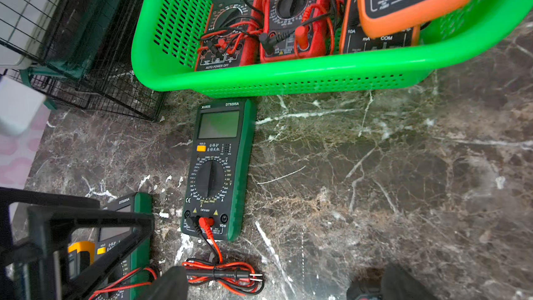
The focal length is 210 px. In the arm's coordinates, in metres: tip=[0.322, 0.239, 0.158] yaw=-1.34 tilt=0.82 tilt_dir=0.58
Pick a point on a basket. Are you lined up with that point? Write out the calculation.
Basket: pixel (310, 72)
Where the gripper would land, going straight down: (330, 249)
Gap right in the picture: about 0.007 m (as if seen from straight overhead; perspective puts the point's pixel left of the landing spot)
Gap up in the picture: about 0.131 m
Picture right, in the arm's axes = (cos(yaw), sin(yaw)) = (cos(-1.34), sin(-1.34)) = (0.229, -0.973)
Picture up, in the arm's axes = (-sin(yaw), cos(yaw)) = (0.973, 0.229)
Move = gap right * picture right + gap up * picture up = 0.007 * (0.229, -0.973) + 0.131 * (0.973, 0.229) = (0.129, 0.023) m
Target = tip + move = (0.322, 0.239) + (0.129, 0.023) = (0.451, 0.262) m
Distance to move = sqrt(0.129^2 + 0.023^2) = 0.131 m
Lined up (within 0.02 m)? 0.131 >= 0.02, so no
